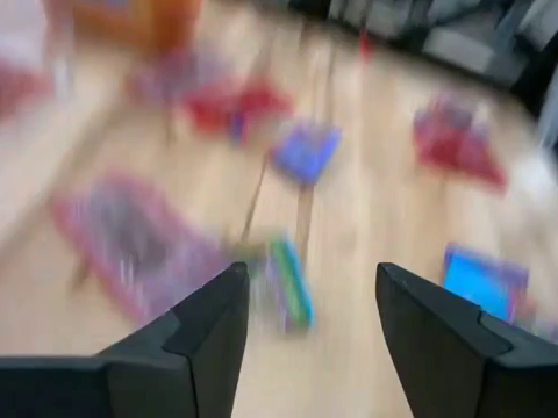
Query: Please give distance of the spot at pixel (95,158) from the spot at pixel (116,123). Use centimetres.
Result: 4.4 cm
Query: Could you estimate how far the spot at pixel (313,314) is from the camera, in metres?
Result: 0.227 m
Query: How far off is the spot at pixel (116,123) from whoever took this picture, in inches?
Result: 11.7 in
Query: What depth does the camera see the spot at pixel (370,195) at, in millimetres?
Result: 331 mm
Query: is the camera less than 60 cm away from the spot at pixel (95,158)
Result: Yep
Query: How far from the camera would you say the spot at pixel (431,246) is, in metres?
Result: 0.310 m
